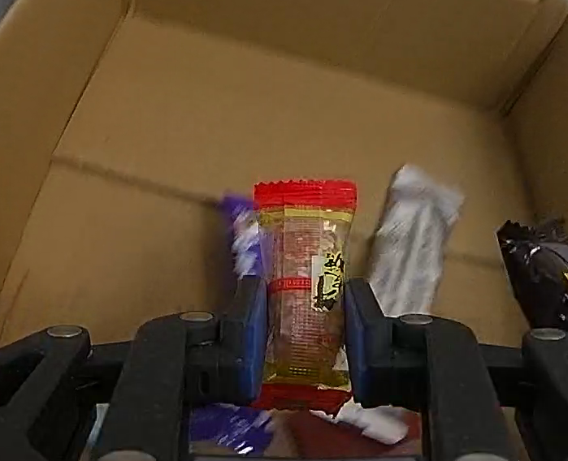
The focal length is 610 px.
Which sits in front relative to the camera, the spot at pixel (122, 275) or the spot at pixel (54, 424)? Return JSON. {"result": "spot at pixel (54, 424)"}
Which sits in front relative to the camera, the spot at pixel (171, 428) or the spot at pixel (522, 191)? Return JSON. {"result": "spot at pixel (171, 428)"}
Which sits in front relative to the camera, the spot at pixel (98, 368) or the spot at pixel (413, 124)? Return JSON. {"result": "spot at pixel (98, 368)"}
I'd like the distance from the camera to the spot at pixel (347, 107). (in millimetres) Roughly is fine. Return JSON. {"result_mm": 355}
